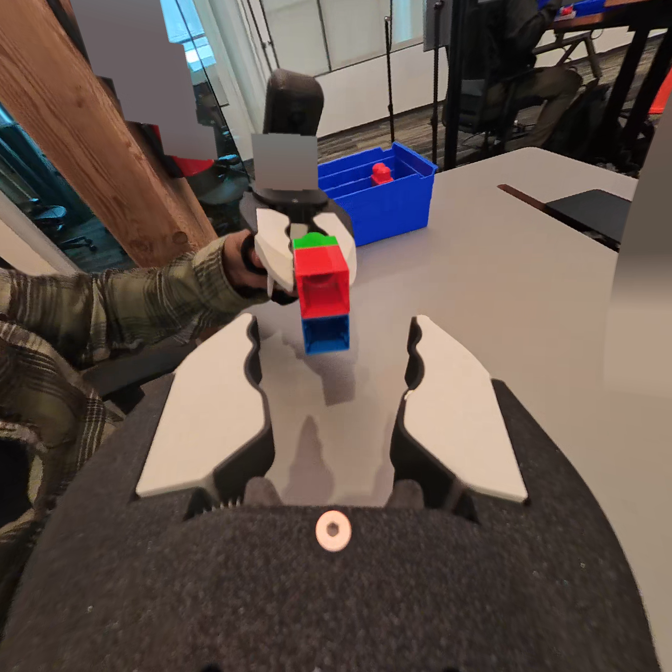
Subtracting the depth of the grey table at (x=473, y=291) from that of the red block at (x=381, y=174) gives 175 mm.
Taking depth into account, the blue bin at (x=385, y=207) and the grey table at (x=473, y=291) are 212 mm apart.
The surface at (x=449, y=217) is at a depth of 539 mm.
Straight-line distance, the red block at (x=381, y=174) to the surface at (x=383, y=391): 461 mm.
